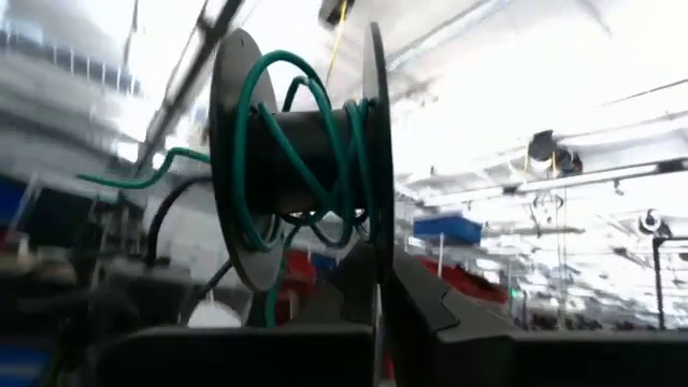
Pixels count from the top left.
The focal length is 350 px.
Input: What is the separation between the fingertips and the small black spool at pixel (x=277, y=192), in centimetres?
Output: Around 3.8 centimetres, I'd say.
